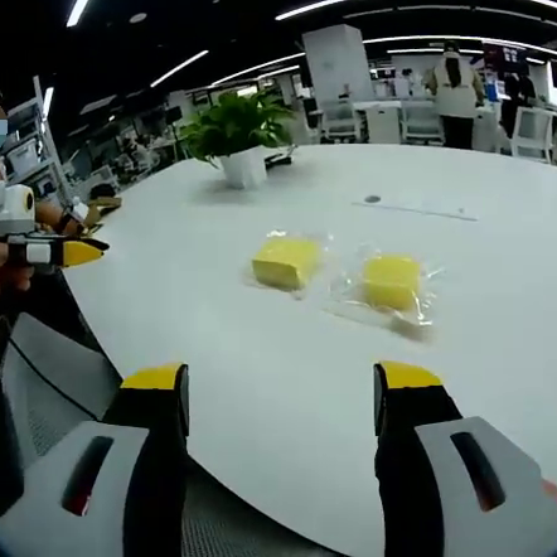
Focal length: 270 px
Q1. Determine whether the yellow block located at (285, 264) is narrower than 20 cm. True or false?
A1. true

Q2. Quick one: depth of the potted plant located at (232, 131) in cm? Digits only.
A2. 73.3

